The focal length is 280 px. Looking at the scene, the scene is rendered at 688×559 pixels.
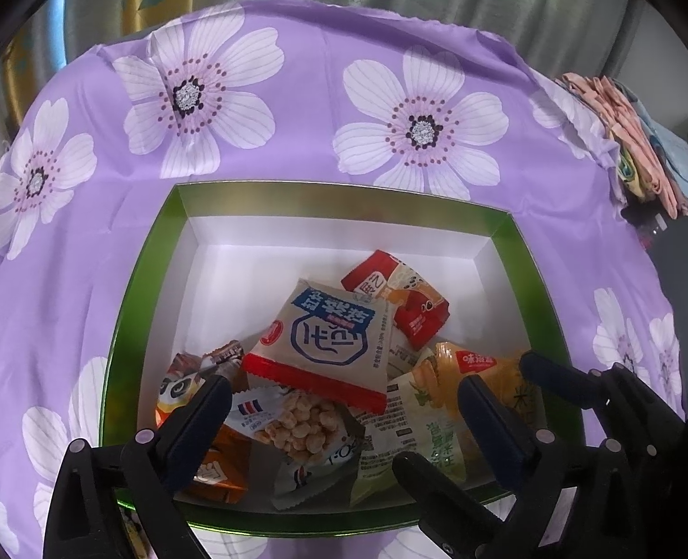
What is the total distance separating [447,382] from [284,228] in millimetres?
160

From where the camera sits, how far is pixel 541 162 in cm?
31.0

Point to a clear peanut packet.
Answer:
(298,422)

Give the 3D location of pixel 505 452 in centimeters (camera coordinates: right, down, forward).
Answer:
(4.9, 5.2, 6.3)

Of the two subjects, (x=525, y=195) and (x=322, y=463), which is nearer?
(x=322, y=463)

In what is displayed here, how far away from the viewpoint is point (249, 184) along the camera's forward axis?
17.5 cm

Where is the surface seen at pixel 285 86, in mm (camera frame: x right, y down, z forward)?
(-68, -226, 267)

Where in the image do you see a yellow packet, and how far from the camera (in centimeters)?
(485, 368), 14.8 centimeters

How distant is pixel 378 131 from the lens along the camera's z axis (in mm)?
313

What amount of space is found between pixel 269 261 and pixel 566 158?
439mm

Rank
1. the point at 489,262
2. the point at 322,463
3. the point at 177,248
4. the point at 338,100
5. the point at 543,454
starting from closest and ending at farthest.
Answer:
the point at 543,454 → the point at 322,463 → the point at 177,248 → the point at 489,262 → the point at 338,100

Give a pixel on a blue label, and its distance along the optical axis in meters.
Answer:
(330,340), 0.145 meters

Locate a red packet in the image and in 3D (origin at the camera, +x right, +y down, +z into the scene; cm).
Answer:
(399, 299), at (4.0, 1.4, 19.9)

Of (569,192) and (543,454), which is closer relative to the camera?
(543,454)

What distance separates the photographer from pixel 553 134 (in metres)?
0.295

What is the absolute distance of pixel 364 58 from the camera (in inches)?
10.24

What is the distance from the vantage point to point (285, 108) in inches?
11.21

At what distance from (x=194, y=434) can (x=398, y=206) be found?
188 mm

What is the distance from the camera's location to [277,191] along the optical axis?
0.601 feet

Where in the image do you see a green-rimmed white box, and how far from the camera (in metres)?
(121,349), 0.107 metres

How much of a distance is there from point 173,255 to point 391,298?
16.1 cm

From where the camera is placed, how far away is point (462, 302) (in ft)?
0.762
